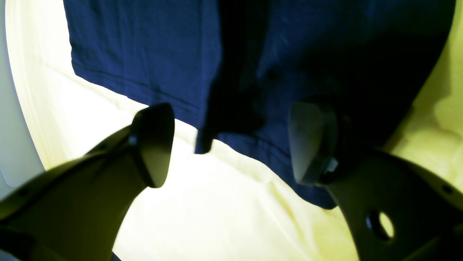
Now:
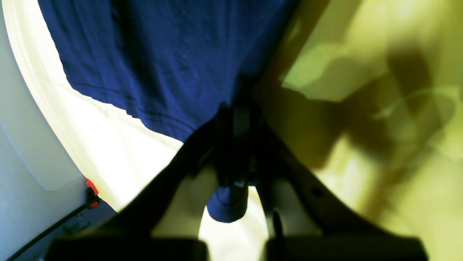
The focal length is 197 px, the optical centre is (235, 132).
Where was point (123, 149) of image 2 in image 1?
hidden
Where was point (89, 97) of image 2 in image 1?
[100, 86]
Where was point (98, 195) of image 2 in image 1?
hidden
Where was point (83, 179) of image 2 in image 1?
hidden
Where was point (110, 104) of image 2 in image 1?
[125, 96]
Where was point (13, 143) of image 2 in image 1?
out of view
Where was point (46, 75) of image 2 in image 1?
[37, 56]
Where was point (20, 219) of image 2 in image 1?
out of view
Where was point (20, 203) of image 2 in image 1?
out of view
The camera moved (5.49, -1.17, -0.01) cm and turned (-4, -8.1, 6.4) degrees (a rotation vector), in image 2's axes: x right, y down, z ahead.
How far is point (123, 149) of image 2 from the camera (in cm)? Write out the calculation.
Match in image 1: hidden, so can't triangulate
Depth by eye ≈ 30.8 cm
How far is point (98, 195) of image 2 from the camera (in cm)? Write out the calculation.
Match in image 1: hidden, so can't triangulate
Depth by eye ≈ 71.3 cm
